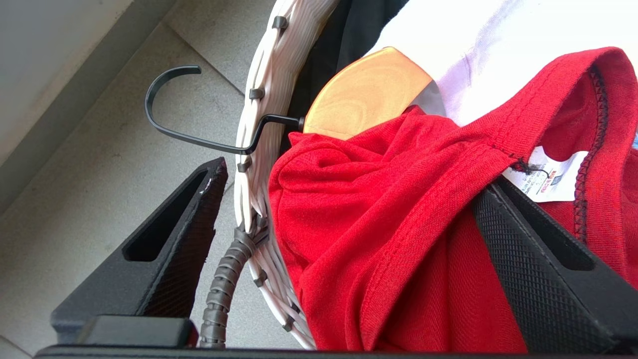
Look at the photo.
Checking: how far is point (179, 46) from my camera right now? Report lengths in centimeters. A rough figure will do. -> about 51cm
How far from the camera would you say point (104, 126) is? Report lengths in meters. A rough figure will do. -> about 0.52m
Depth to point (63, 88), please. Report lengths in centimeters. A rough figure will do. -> about 42cm
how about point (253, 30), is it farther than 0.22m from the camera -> yes
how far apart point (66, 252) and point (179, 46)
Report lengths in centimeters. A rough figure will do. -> about 40cm
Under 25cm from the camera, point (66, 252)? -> no
